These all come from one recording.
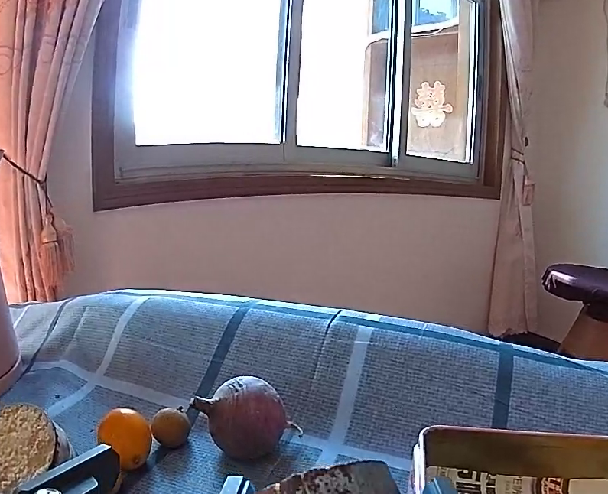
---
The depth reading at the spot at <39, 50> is 0.84 meters.
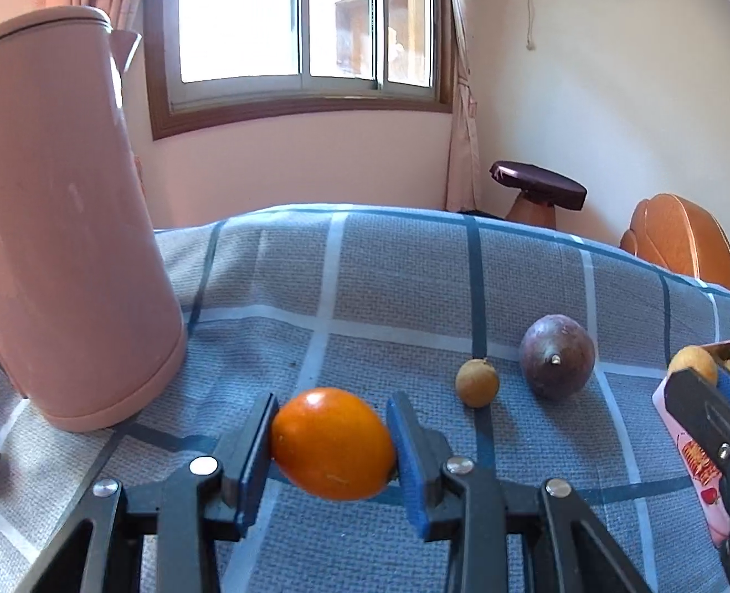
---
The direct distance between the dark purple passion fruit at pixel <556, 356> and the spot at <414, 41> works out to 2.10 meters.
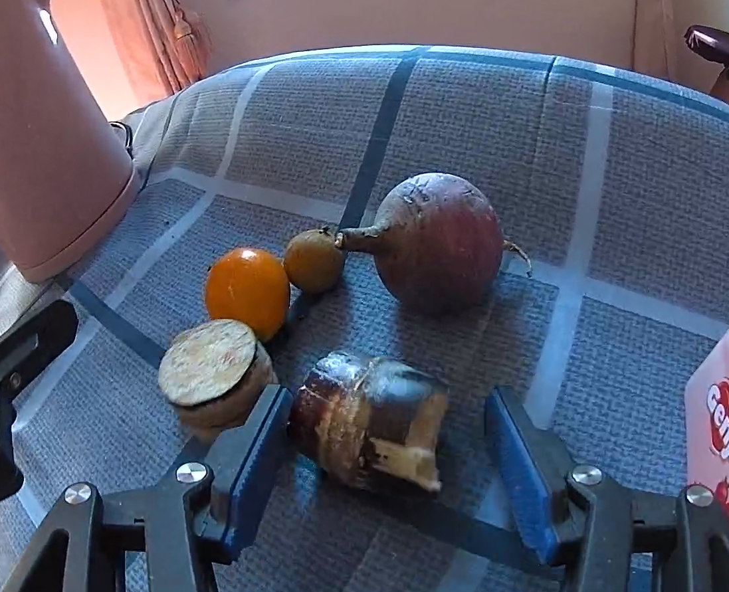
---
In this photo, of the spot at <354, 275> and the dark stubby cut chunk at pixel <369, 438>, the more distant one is the spot at <354, 275>.
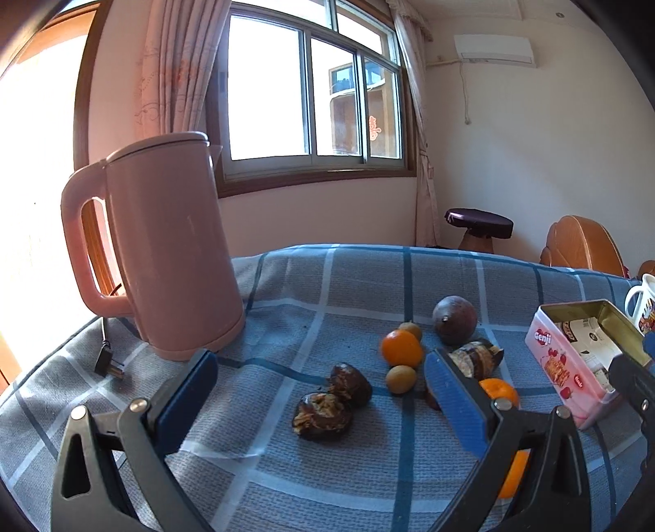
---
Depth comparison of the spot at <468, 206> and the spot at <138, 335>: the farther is the spot at <468, 206>.
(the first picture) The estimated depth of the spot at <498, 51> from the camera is 2.06 meters.
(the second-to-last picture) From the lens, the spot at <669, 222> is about 0.14 meters away.
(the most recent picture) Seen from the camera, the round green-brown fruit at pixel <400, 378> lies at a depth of 0.19 meters.
